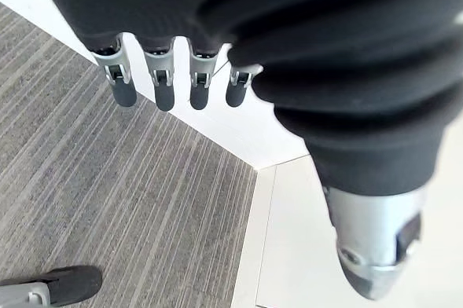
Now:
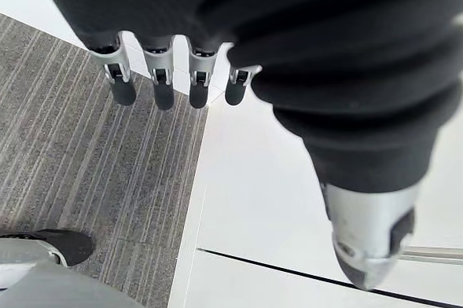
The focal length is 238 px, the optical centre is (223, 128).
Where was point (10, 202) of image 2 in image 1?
[114, 242]
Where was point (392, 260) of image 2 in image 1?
on the gripper
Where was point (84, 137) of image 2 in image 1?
[170, 189]
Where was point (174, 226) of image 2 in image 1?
[228, 280]
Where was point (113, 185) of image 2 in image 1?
[187, 234]
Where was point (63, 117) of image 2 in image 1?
[157, 170]
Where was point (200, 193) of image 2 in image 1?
[254, 252]
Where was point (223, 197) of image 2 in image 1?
[285, 260]
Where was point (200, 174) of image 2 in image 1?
[251, 233]
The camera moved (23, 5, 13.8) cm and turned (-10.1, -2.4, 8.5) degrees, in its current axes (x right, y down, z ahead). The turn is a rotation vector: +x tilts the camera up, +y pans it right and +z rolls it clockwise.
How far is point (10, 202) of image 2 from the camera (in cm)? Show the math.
In image 1: (114, 242)
Lens distortion: small
Without the rotation = (114, 242) rotated by (10.1, 2.4, -8.5) degrees = (146, 205)
Disparity in x = 146 - 10 = 136 px
Pixels from centre = 146 - 223 = -77 px
Depth = (focal length * move right - pixels from centre * move ahead) / disparity = (238 * 23 - (-77) * 13.8) / 136 = (5474 - (-1062.6)) / 136 = 6536.6 / 136 = 48.1 cm
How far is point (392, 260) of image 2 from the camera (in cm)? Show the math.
In image 1: it moves with the camera, so can't triangulate
Estimated depth ~ 9.5 cm
